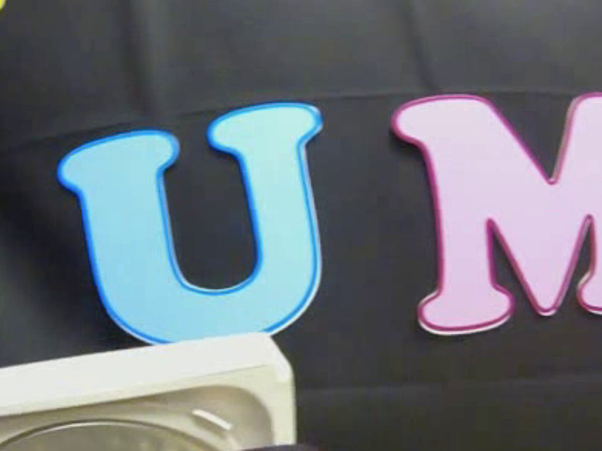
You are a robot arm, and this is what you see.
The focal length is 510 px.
(1) How far does the camera sit from the spot at (270, 102), in centimetres? Digits only.
Solution: 56.5
(2) What is the distance between the camera and the spot at (137, 100), in centimetres? Digits only.
Solution: 55.9
(3) From where this photo was taken, how far away is the spot at (421, 74), in centimetres? Digits only.
Solution: 57.1
(4) Please determine how far apart the spot at (270, 102) and the spot at (421, 74) are. (Unit: centimetres) Digits only.
Solution: 19.1
